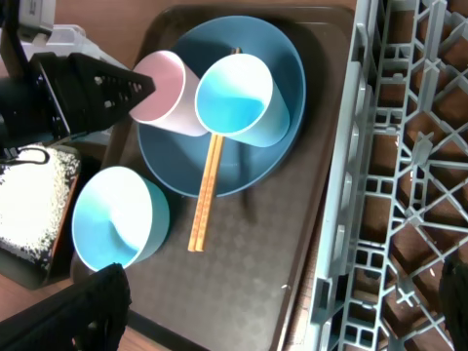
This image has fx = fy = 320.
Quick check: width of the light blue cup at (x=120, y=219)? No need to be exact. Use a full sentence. Measured across, the light blue cup at (x=120, y=219) comes to 12 cm.
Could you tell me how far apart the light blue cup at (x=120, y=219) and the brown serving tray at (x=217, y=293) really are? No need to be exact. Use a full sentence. Measured in 3D, the distance from the light blue cup at (x=120, y=219) to the brown serving tray at (x=217, y=293) is 17 cm.
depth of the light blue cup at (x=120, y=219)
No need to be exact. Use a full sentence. By my estimate, the light blue cup at (x=120, y=219) is 41 cm from the camera.
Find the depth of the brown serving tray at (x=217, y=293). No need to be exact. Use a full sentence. The camera's distance to the brown serving tray at (x=217, y=293) comes out to 34 cm.
